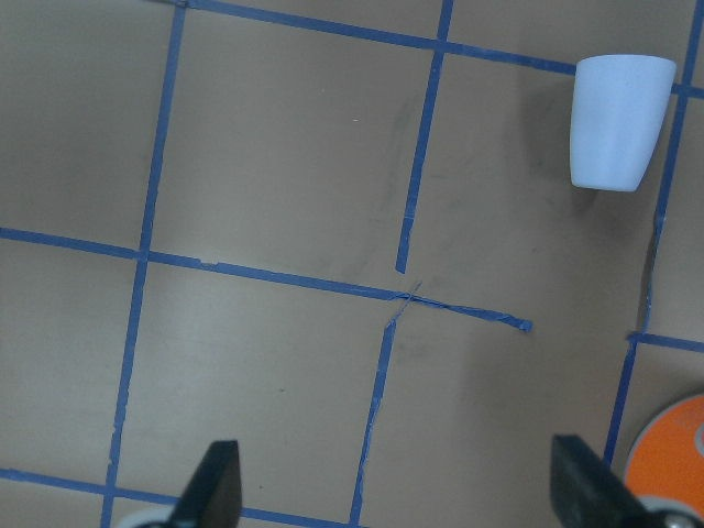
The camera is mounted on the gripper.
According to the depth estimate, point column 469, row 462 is fifty-one centimetres from the camera.
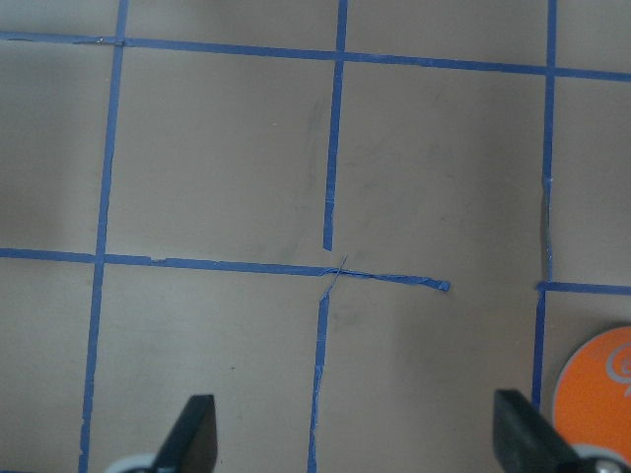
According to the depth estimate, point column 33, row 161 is forty-nine centimetres from the camera.
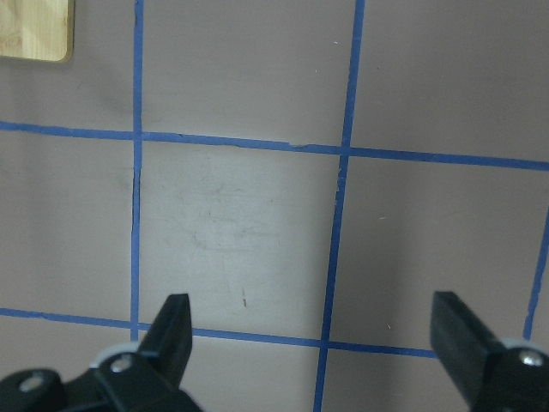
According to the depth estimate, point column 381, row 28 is forty-three centimetres from the camera.
